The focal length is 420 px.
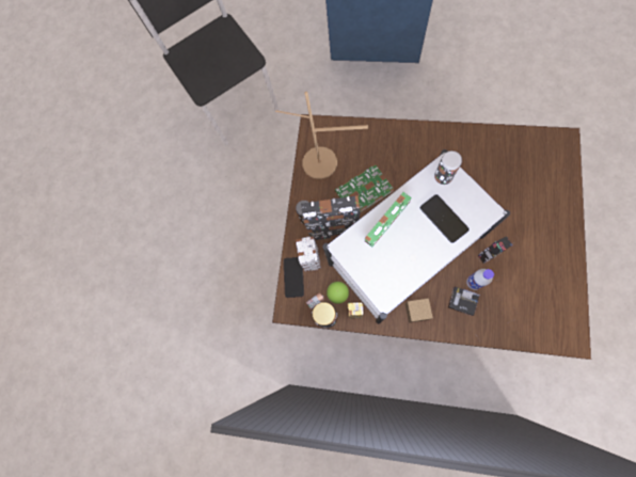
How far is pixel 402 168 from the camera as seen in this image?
1.676m

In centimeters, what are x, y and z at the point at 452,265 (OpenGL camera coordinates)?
(50.1, -9.9, -156.0)

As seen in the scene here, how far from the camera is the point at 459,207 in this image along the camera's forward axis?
132.8 centimetres

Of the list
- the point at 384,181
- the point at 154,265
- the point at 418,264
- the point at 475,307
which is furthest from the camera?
the point at 154,265

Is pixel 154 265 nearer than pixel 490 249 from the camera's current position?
No

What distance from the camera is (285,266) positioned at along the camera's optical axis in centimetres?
160.5

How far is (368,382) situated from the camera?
215.7 centimetres

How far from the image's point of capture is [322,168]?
5.547 feet

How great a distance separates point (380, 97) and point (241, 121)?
2.870 feet

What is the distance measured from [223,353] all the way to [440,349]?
3.757ft

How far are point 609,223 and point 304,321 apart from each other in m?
1.800

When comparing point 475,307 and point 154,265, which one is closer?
point 475,307

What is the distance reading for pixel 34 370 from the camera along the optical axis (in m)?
2.323

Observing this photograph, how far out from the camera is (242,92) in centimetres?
267.1

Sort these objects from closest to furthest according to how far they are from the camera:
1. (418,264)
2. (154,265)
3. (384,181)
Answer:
1. (418,264)
2. (384,181)
3. (154,265)

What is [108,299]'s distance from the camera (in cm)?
239.3

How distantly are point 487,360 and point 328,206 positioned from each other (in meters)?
1.346

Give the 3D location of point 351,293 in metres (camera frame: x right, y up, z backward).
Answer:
(0.125, -0.207, -1.565)

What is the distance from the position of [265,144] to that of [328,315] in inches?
57.86

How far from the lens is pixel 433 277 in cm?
155.4

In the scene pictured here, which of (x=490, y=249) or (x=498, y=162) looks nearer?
(x=490, y=249)

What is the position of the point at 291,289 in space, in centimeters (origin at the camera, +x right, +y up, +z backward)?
(-9.9, -19.4, -158.0)

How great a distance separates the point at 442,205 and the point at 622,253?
1504mm
